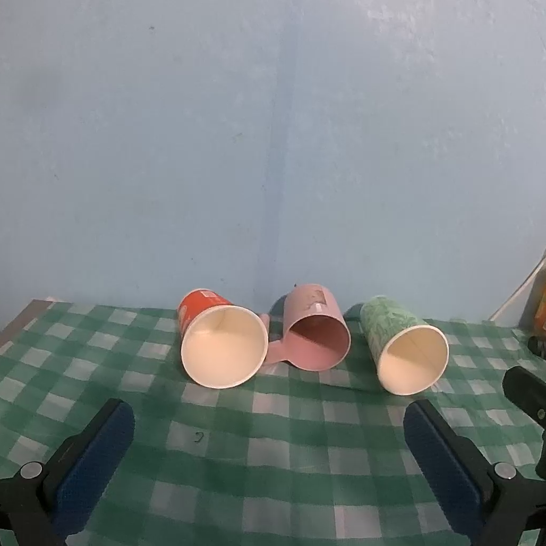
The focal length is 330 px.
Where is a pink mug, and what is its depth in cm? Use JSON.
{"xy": [315, 341], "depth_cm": 38.6}
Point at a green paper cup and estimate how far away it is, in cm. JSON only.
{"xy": [409, 351], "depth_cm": 38.1}
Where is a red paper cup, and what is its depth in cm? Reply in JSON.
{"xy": [223, 337], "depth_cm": 37.1}
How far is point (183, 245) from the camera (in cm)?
41.6
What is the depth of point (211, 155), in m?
0.365
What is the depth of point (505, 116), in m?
0.331
